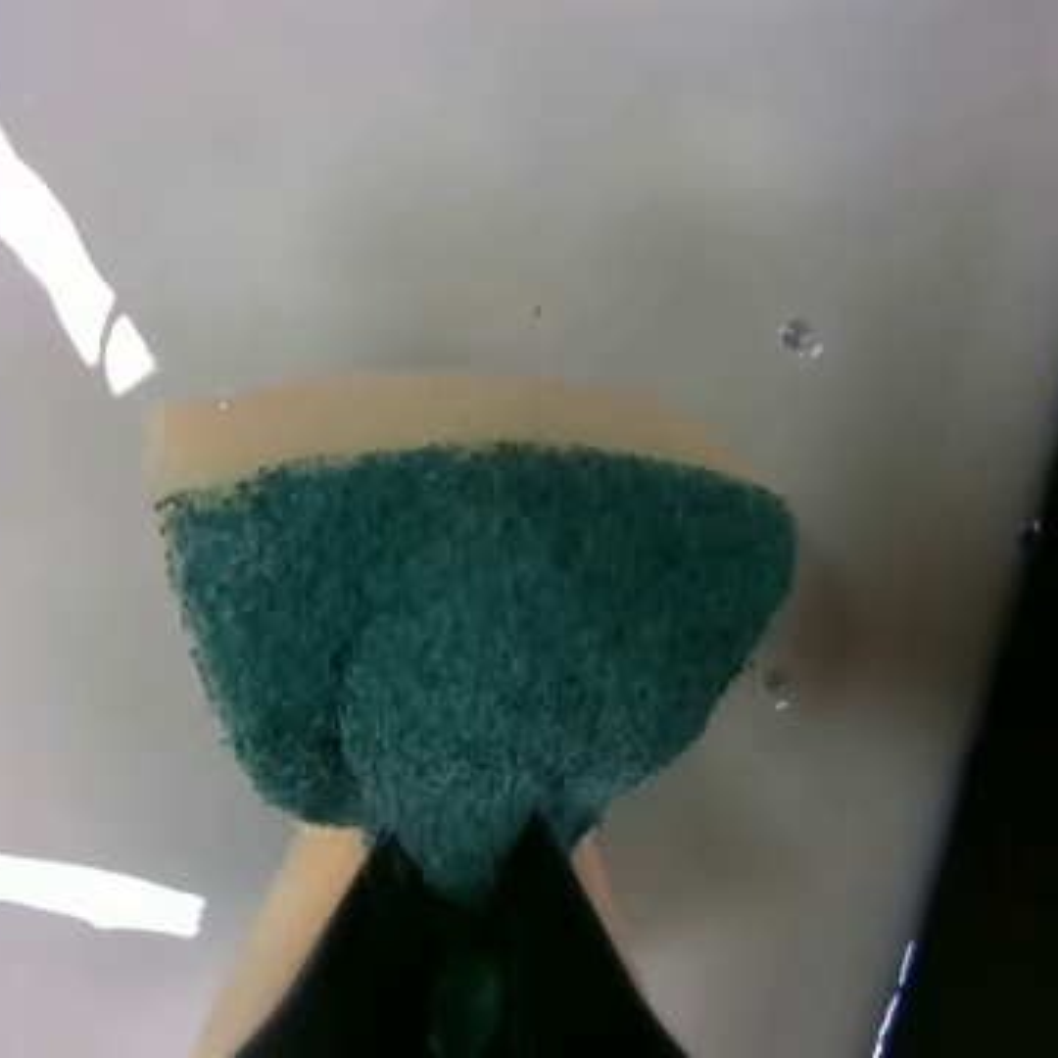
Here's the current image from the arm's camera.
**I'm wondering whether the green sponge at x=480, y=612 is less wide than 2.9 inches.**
yes

